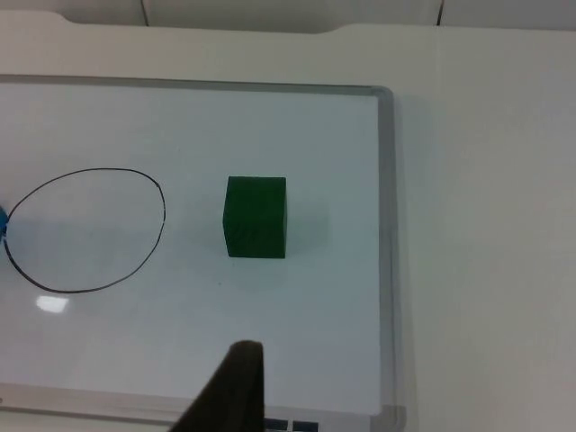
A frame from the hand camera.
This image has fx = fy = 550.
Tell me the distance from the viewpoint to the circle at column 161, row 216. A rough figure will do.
50cm
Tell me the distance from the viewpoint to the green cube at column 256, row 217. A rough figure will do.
43cm
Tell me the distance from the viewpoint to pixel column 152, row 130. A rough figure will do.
58cm
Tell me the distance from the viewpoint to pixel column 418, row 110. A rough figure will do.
59cm
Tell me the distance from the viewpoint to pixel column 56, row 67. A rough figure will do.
67cm
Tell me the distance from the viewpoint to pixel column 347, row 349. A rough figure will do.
41cm
